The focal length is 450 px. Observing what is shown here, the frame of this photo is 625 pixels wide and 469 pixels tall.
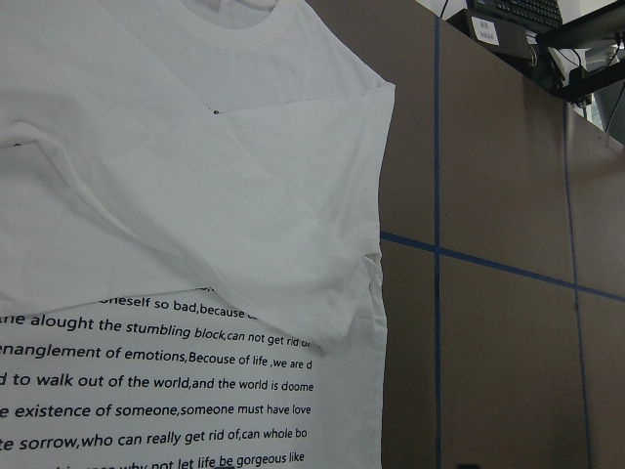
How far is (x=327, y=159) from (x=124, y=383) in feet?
1.082

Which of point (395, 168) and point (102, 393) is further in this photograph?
point (395, 168)

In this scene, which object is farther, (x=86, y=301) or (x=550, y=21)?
(x=550, y=21)

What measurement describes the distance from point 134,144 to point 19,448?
10.29 inches

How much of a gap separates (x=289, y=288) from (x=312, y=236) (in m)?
0.069

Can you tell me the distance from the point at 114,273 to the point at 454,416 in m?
0.474

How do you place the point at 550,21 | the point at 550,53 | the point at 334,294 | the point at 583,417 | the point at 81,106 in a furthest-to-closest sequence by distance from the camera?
the point at 550,21 > the point at 550,53 > the point at 583,417 > the point at 334,294 > the point at 81,106

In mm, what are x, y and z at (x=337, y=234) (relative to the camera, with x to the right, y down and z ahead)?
(29, -3, 541)

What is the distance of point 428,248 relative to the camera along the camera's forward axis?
2.101 ft

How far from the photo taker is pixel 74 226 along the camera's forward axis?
377 millimetres

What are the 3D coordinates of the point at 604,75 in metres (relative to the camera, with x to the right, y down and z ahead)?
(0.652, -0.361, 1.009)

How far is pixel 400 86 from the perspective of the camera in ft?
2.190

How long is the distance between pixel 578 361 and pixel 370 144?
587 millimetres

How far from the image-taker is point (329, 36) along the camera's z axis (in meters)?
0.597

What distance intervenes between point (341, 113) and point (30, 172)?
1.174 feet

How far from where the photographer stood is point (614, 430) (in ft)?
2.855

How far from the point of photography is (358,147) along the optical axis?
590 millimetres

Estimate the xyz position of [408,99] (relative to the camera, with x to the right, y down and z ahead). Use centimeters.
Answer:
(14.2, -20.5, 67.3)

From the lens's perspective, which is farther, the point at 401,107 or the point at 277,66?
the point at 401,107

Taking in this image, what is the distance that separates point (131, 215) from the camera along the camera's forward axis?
1.326 feet

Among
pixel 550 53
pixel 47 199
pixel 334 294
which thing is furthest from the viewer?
pixel 550 53

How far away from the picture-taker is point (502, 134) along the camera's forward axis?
813mm

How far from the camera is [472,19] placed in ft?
2.929
